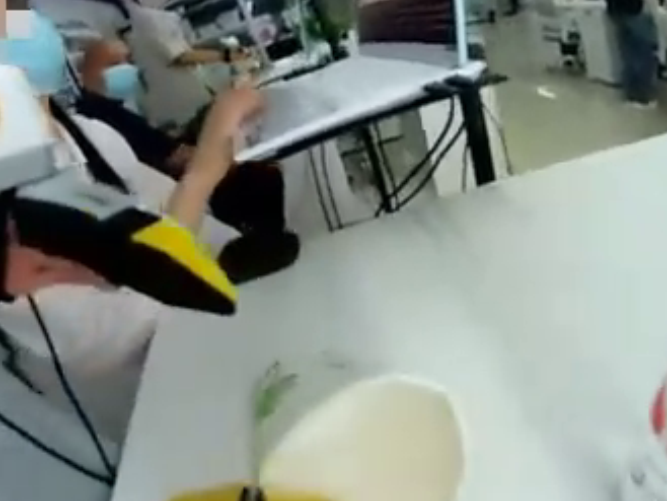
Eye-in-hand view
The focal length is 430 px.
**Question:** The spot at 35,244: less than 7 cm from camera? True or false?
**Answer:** False

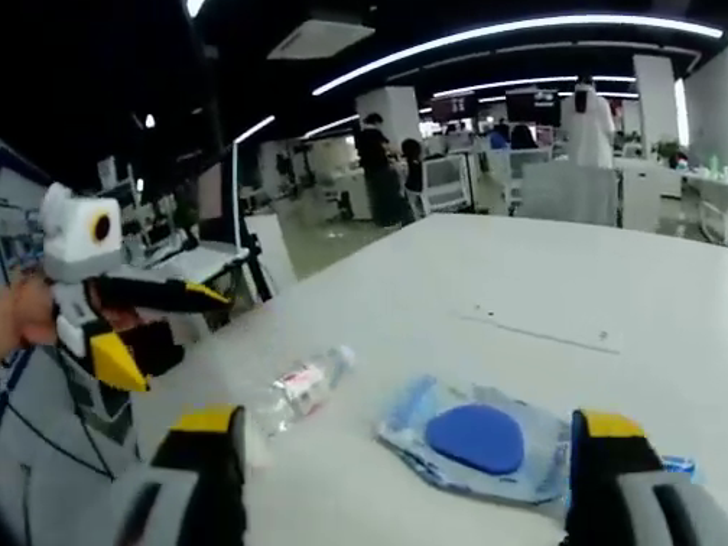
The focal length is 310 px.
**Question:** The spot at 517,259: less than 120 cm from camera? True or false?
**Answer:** True

